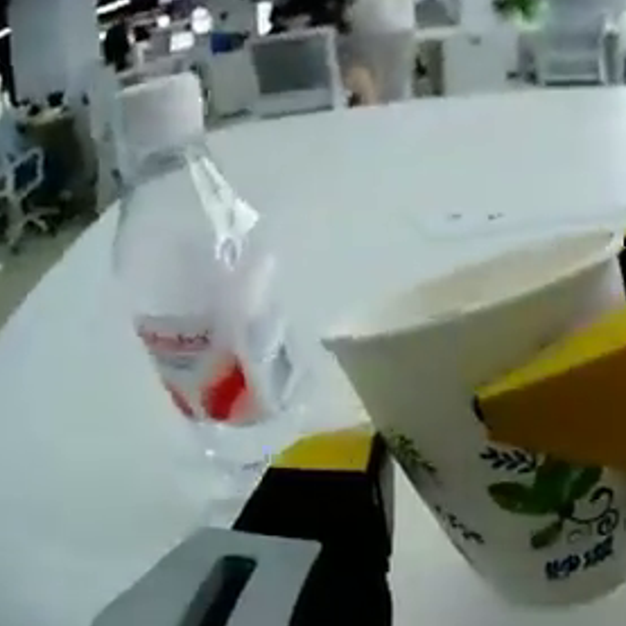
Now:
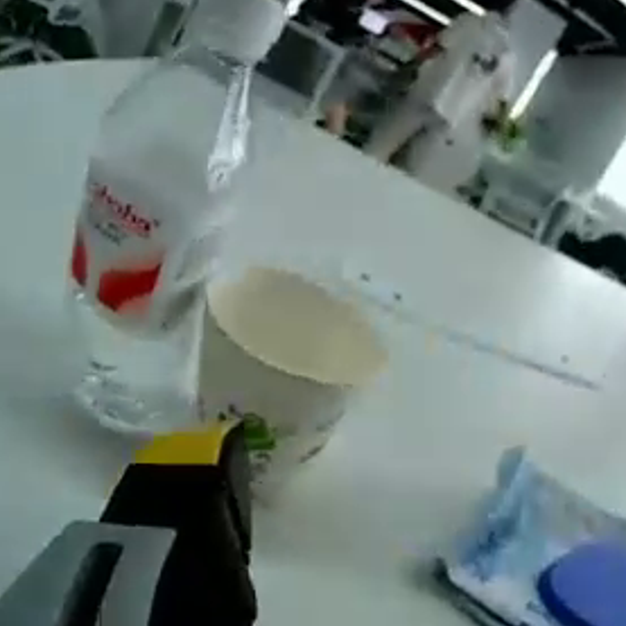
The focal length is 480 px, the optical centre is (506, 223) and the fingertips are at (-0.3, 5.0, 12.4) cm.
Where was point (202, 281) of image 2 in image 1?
[282, 345]
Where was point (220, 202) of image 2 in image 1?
[251, 271]
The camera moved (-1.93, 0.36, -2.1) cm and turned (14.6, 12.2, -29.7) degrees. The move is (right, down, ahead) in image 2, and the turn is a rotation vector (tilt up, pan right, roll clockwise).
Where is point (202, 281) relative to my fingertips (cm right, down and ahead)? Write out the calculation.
Match in image 1: (282, 345)
Lens distortion: too large to triangulate
Depth ≈ 14.5 cm
Right of the camera ≈ -10.9 cm
Down from the camera ≈ 2.1 cm
Offset = (right, down, depth) − fingertips = (-10.9, 2.1, 14.5) − (-0.3, 5.0, 12.4) = (-10.6, -2.9, 2.1) cm
Would the fingertips close on that exact spot? no
